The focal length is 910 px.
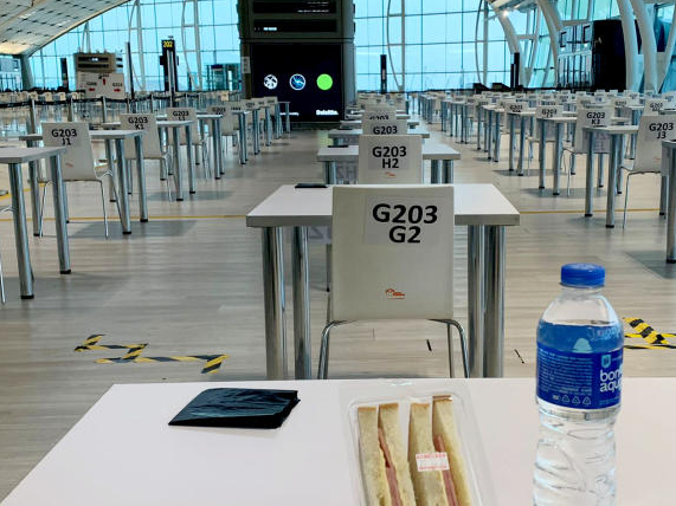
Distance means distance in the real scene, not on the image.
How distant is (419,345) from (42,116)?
624 inches

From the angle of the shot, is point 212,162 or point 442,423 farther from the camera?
point 212,162

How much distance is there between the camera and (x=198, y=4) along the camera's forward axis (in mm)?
42372

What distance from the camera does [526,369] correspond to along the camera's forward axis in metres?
3.81

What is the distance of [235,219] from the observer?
8.17m

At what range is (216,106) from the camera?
1360cm

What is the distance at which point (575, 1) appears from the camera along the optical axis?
96.2 ft

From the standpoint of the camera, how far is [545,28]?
33.4 metres

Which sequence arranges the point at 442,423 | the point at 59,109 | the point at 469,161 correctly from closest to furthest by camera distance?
the point at 442,423
the point at 469,161
the point at 59,109

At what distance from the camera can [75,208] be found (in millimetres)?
9163

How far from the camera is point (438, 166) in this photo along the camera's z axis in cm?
620

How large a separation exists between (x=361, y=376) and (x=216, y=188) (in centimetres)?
717

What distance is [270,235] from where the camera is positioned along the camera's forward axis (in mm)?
3163

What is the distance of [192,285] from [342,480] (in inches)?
179

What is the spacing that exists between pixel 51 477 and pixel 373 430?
0.48 m

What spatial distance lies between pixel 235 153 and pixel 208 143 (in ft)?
8.39

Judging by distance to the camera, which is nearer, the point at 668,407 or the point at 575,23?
the point at 668,407

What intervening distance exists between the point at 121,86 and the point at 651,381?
11212mm

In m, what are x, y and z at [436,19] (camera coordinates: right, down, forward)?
(4.16, -9.84, 38.72)

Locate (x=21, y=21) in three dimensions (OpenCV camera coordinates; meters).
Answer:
(-14.98, -10.98, 45.02)

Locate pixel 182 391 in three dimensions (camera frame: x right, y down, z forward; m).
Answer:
(-0.24, 0.22, 1.43)

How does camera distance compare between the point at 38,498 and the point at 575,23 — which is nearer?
the point at 38,498

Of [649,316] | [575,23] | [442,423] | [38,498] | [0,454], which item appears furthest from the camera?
[575,23]
